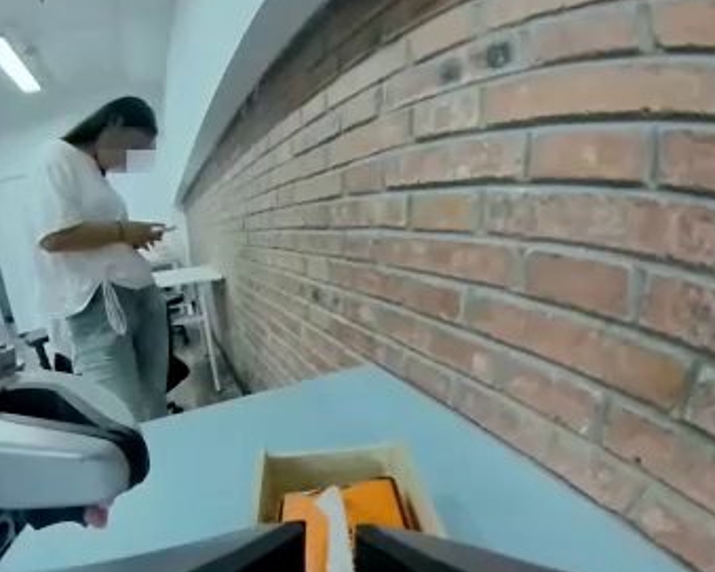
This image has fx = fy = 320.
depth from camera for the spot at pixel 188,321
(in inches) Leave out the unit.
69.6
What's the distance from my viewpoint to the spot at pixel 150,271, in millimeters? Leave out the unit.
943
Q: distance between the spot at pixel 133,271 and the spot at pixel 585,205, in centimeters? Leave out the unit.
105.4
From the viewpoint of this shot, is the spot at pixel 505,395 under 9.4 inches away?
nope
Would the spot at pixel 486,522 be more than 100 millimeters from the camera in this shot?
yep
